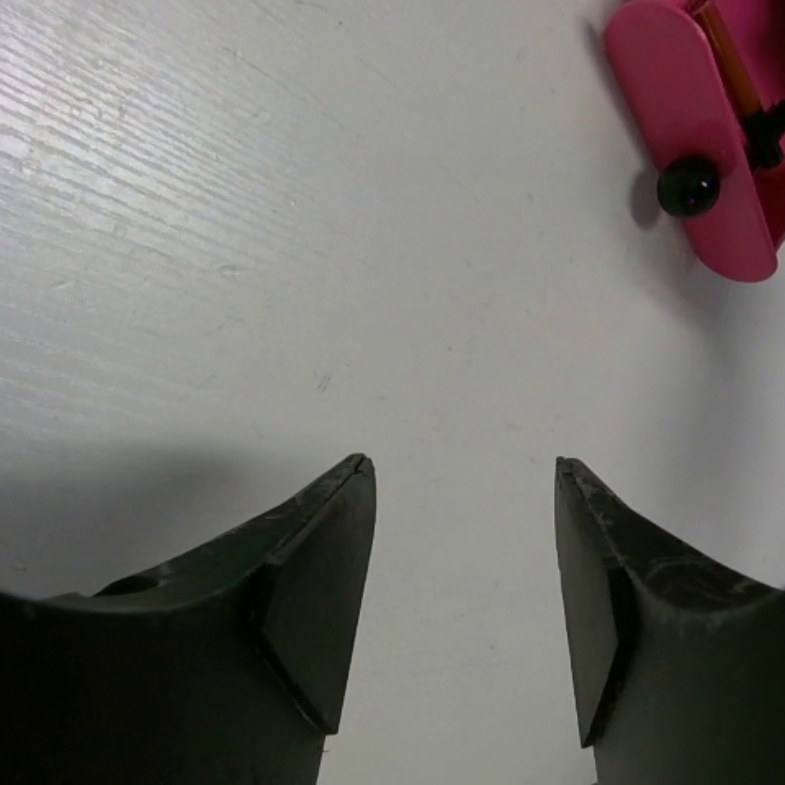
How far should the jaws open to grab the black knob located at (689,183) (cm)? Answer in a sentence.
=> A gripper closing on the black knob located at (689,183) needs an opening of about 2.9 centimetres.
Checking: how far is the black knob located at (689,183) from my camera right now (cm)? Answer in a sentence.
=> The estimated depth of the black knob located at (689,183) from the camera is 30.7 centimetres.
